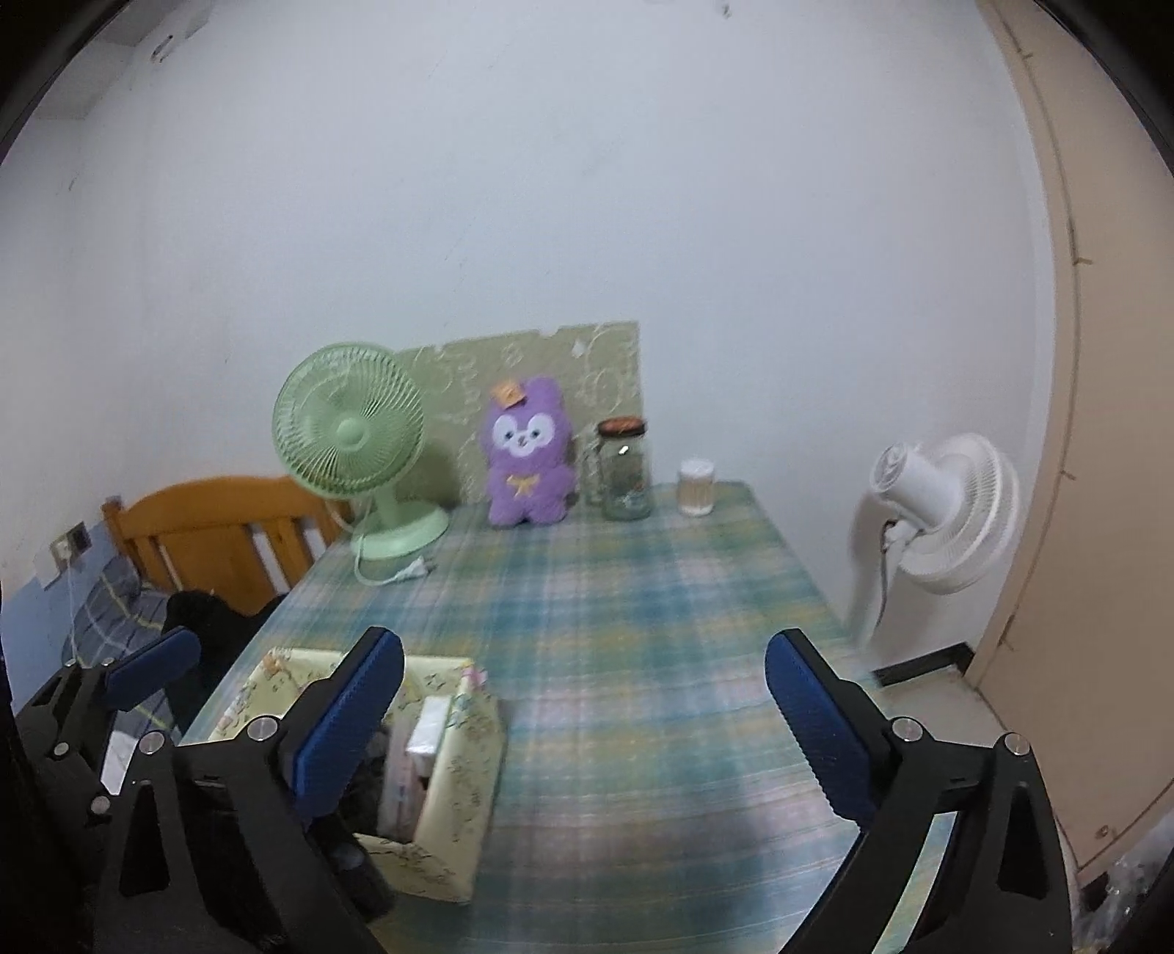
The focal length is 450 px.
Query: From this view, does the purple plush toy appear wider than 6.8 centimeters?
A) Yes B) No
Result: A) Yes
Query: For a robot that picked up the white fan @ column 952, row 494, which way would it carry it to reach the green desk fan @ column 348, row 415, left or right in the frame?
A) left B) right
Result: A) left
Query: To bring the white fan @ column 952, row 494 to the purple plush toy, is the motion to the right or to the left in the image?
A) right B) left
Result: B) left
